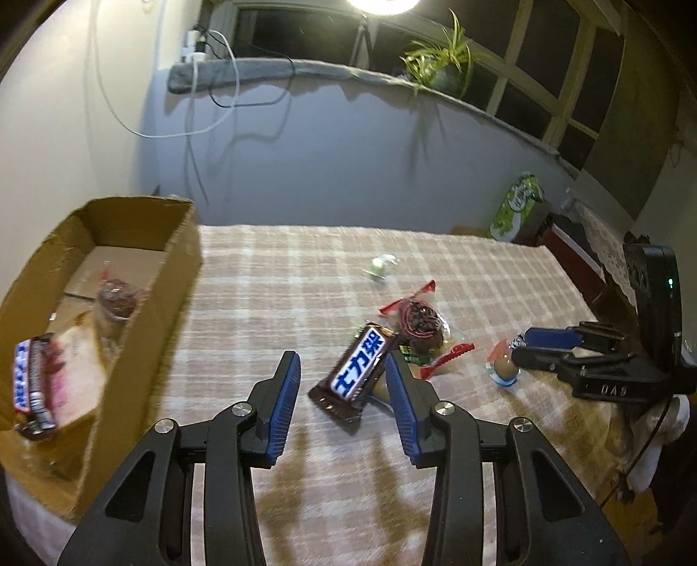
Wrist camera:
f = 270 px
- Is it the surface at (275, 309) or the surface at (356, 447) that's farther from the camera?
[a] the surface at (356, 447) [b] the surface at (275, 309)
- b
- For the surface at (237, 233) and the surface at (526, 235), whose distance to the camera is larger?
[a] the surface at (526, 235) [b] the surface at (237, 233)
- a
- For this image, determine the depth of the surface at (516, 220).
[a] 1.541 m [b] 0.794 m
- b
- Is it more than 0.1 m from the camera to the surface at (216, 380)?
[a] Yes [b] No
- a
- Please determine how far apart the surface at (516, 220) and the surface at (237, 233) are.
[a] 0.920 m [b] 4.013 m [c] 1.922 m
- a
